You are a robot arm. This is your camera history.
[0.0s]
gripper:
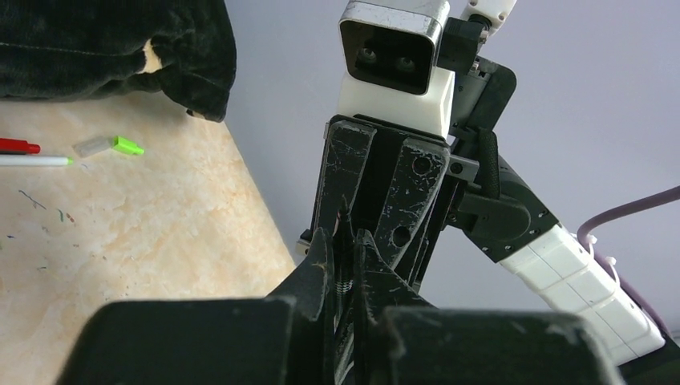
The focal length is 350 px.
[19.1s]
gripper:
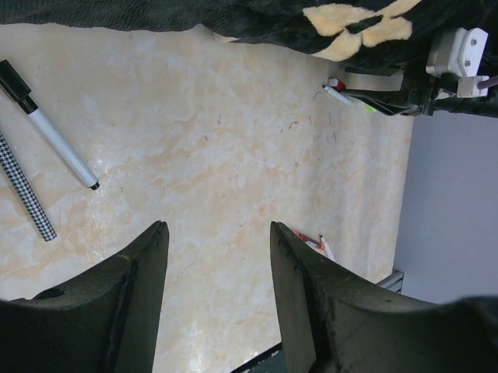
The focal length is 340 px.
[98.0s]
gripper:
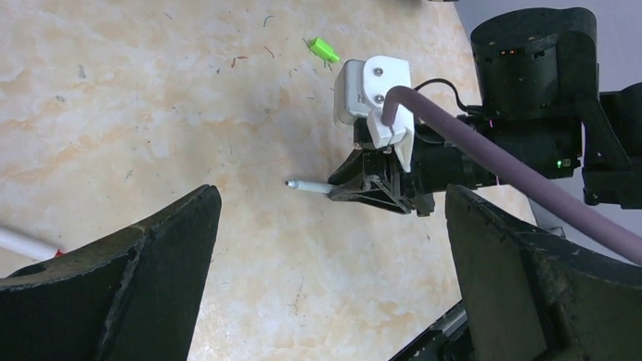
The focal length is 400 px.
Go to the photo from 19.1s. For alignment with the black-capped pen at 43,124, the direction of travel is left.
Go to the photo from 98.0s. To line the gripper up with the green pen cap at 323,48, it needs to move 0.4 inches to the left.
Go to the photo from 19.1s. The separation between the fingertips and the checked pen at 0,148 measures 6.3 inches.
